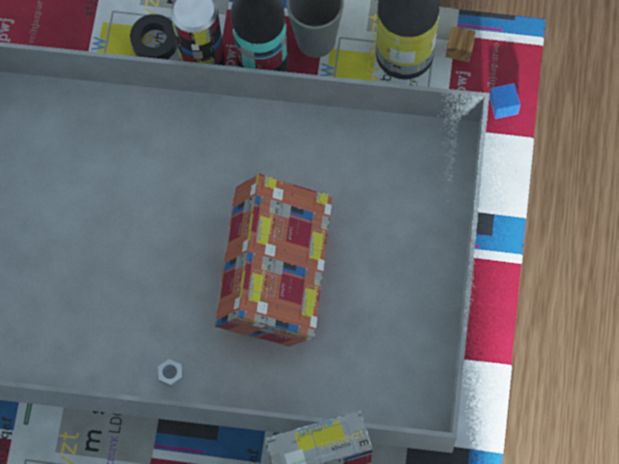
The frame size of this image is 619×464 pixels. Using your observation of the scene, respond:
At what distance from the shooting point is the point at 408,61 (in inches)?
75.76

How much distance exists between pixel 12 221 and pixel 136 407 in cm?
28.1

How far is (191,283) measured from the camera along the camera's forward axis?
1.889 m

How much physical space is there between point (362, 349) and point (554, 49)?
981 millimetres

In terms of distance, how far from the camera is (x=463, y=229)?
6.250 ft

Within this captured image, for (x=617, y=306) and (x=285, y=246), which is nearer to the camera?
(x=285, y=246)

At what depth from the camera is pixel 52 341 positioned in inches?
73.60

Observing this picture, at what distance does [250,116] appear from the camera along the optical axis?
1957 millimetres

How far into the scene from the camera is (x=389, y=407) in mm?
1837

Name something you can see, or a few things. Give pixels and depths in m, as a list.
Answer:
- block (504,101): 1.931 m

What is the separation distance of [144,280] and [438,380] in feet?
1.154

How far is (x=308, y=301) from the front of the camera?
1819mm

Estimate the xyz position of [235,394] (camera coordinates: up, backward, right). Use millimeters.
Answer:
(-181, -1845, -82)

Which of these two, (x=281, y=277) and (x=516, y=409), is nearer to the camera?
(x=281, y=277)

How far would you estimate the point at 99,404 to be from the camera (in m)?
1.811

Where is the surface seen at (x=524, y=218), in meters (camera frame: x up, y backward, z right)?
(0.015, -1.912, 0.248)

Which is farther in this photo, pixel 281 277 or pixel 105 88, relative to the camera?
pixel 105 88

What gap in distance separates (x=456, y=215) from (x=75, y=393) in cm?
48.1
